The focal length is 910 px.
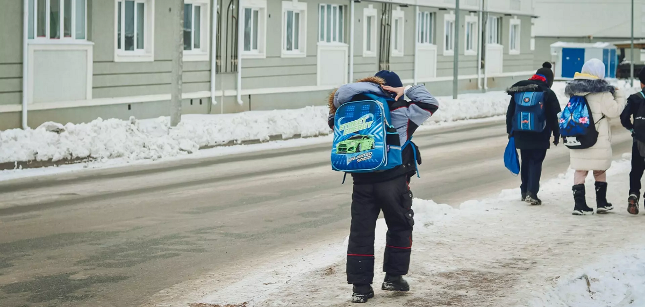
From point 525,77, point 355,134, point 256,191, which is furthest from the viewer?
point 525,77

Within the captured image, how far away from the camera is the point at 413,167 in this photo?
21.7ft

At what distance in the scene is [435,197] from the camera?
12148 mm

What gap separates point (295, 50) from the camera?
28359 mm

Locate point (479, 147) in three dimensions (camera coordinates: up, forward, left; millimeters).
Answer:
(120, 19312, -3329)

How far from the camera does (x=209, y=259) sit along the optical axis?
8.17 metres

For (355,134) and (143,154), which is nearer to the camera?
(355,134)

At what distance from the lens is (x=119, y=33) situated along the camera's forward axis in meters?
21.4

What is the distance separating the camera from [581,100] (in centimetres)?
1016

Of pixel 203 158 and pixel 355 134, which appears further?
pixel 203 158

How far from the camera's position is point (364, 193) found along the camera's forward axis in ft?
21.2

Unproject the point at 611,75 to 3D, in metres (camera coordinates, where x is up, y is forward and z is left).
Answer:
(6.30, 73.44, -23.31)

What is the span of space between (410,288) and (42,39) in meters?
14.2

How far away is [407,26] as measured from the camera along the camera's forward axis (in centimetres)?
3475

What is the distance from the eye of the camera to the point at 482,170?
1526 cm

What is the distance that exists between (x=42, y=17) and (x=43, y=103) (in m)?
1.81

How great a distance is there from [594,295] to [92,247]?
454 centimetres

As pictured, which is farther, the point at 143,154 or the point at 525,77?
the point at 525,77

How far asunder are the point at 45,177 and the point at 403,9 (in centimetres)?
2294

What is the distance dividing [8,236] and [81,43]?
11.6 m

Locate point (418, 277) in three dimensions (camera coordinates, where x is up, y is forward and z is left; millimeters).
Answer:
(-964, 7094, -750)

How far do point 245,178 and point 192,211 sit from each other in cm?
300

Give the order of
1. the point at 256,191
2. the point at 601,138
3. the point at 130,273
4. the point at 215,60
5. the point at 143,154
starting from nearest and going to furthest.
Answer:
the point at 130,273
the point at 601,138
the point at 256,191
the point at 143,154
the point at 215,60
